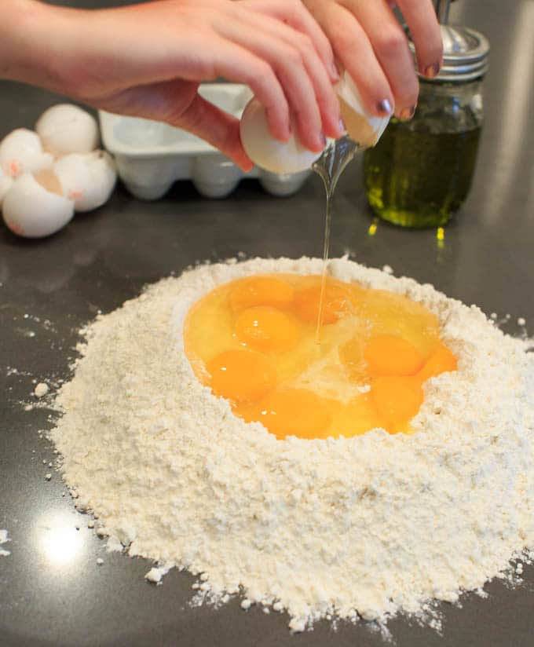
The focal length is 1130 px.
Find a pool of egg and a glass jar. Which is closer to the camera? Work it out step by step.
Pool of egg: at (309, 371), depth ≈ 63.3 cm
Glass jar: at (433, 142), depth ≈ 76.3 cm
Comparison: 63.3 < 76.3
Closer to the camera: pool of egg
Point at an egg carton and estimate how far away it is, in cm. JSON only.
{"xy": [184, 154], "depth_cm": 79.7}
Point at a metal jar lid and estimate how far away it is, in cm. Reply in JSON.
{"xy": [461, 54], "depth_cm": 73.3}
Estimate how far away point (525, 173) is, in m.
0.900
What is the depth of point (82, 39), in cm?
52.8
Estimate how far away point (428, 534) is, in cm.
57.7
